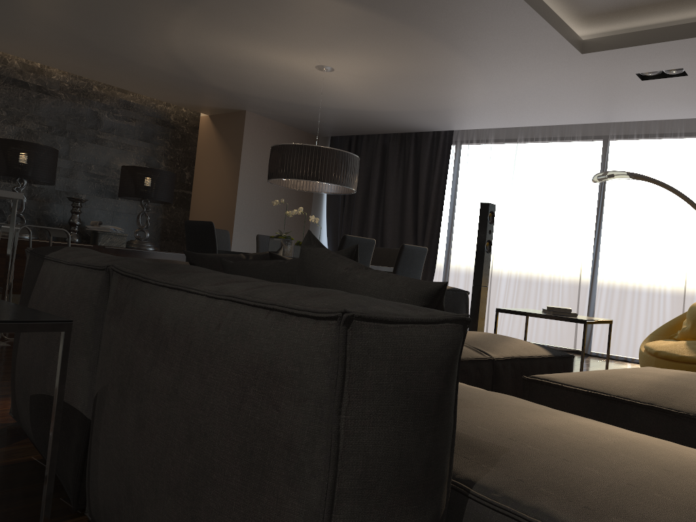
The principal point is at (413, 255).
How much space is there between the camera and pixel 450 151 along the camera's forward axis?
7585mm

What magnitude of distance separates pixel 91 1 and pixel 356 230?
434cm

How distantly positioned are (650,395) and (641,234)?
4813mm

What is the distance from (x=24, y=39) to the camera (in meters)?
5.45

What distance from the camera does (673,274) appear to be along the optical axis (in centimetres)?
631

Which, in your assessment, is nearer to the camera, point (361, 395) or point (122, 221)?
point (361, 395)

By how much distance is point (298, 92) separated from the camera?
631 cm

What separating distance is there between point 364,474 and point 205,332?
1.43ft

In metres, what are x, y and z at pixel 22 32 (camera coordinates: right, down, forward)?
(-3.45, -1.96, 5.27)

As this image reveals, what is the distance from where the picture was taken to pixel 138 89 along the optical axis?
6819 millimetres

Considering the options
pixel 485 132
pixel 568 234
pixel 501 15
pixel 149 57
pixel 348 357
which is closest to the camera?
pixel 348 357

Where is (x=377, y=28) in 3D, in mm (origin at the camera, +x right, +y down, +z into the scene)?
(-265, -1671, 4405)

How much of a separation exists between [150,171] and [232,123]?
1209mm

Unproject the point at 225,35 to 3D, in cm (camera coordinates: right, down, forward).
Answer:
(-153, -178, 486)

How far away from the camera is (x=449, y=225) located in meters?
7.72

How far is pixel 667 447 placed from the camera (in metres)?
1.32

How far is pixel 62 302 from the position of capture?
5.93 feet

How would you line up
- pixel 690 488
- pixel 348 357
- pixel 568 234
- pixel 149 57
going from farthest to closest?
1. pixel 568 234
2. pixel 149 57
3. pixel 690 488
4. pixel 348 357

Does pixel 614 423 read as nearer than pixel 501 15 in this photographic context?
Yes

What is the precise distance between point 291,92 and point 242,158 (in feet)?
4.55

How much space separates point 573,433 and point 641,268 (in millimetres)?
5525

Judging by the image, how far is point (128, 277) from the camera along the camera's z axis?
149 centimetres

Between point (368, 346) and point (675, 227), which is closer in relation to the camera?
point (368, 346)
